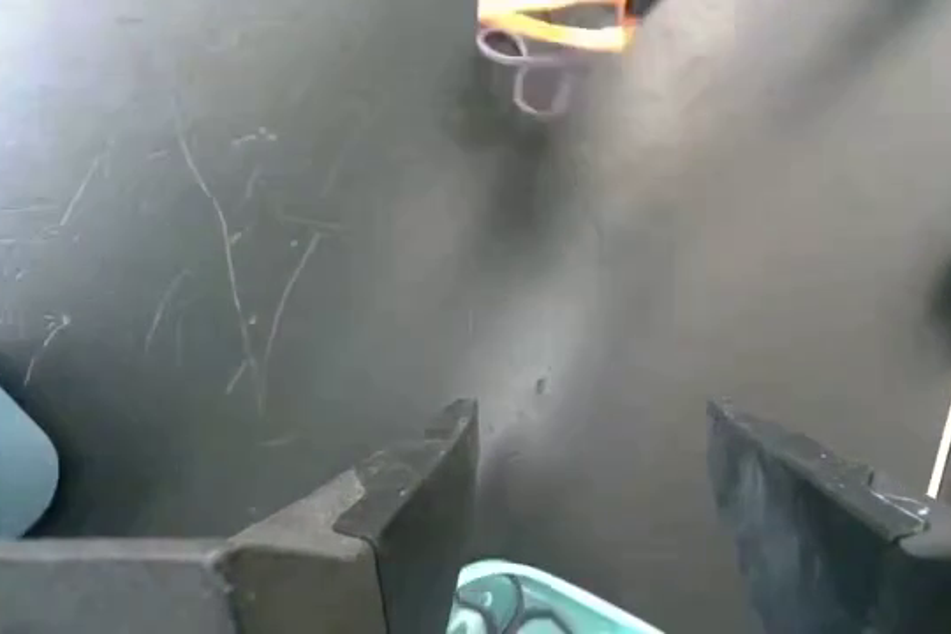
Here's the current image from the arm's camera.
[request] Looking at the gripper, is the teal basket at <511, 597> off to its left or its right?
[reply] left
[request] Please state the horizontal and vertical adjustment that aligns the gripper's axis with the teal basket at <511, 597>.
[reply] left: 2.2 centimetres, down: 11.9 centimetres
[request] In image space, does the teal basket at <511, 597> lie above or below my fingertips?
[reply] below
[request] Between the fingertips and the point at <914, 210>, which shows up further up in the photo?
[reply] the point at <914, 210>
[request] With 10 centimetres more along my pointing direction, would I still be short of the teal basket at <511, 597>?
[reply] no
